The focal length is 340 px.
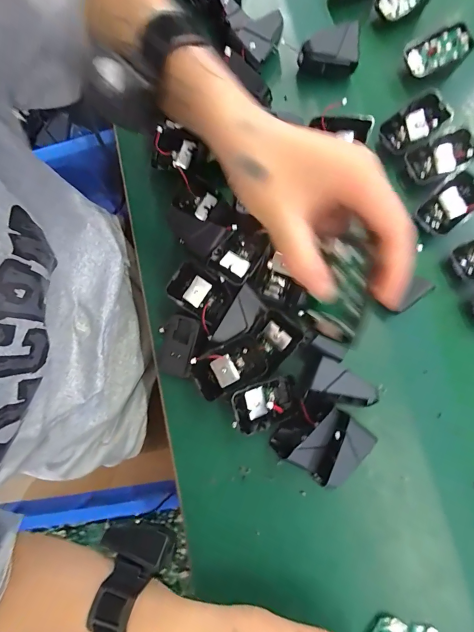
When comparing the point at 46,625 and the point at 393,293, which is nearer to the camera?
the point at 393,293

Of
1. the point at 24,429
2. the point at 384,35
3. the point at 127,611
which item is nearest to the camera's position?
the point at 127,611

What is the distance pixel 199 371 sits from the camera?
0.32 m

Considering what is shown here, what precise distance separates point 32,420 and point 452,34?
0.63 meters

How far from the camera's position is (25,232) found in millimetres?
261

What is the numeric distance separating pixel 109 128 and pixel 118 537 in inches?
18.73

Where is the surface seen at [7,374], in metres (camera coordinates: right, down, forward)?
(-0.172, 0.044, 0.253)

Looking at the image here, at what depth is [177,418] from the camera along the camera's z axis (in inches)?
14.52

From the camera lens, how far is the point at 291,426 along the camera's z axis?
33.9 cm

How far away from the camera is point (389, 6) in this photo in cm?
41.8

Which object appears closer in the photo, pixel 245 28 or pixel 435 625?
pixel 435 625

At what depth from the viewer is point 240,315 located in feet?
1.08

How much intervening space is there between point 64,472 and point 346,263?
46.0 centimetres

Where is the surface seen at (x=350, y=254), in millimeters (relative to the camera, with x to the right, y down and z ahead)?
(64, -35, 188)

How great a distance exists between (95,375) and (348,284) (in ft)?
0.94

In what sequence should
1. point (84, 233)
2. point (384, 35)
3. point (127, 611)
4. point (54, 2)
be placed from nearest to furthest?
point (54, 2)
point (127, 611)
point (84, 233)
point (384, 35)

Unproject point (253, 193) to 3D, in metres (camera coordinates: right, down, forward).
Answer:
(0.010, -0.072, 0.197)

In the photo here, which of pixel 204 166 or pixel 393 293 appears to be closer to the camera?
pixel 393 293

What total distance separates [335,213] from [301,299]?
133 mm

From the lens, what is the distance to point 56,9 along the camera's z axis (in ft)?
0.76

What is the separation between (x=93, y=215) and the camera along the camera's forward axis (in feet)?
1.23

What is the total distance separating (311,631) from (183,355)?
25.1 centimetres

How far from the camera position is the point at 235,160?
0.20m
